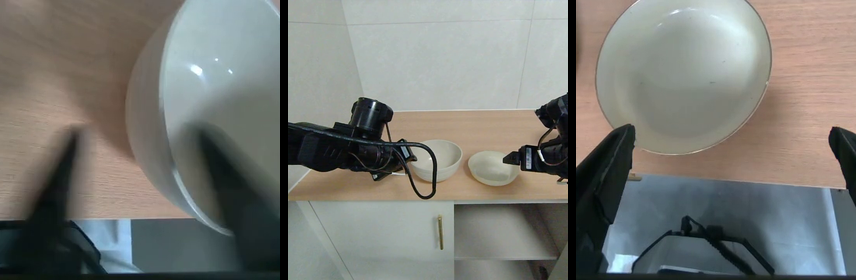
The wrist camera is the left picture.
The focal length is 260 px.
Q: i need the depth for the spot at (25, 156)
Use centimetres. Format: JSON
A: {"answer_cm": 12.5}
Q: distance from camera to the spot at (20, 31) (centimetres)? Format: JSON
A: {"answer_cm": 12.5}
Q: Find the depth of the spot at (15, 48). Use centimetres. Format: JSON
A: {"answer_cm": 12.4}
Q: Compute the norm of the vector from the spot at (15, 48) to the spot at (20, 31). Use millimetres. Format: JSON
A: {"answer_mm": 10}
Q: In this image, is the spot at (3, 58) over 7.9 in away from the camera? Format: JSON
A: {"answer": false}
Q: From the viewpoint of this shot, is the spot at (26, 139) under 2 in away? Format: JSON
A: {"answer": false}
